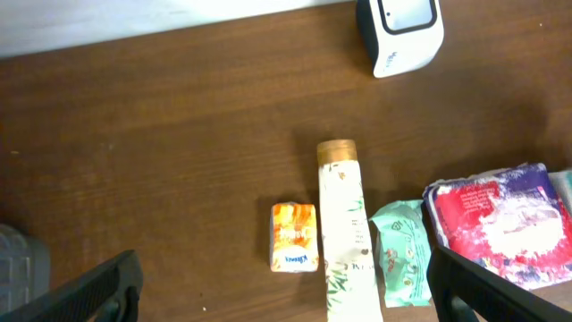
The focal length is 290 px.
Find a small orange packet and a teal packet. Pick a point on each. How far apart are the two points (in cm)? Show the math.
Small orange packet: at (295, 256), depth ~ 33.2 cm
Teal packet: at (402, 247), depth ~ 31.2 cm
Difference across the image ~ 11.6 cm
Depth difference = 33.2 - 31.2 = 2.0 cm
Distance = sqrt(difference across the image**2 + depth difference**2) = sqrt(11.6**2 + 2.0**2) = 11.8 cm
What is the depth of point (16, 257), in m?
0.291
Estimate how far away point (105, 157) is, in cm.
38.5
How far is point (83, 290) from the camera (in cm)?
6.9
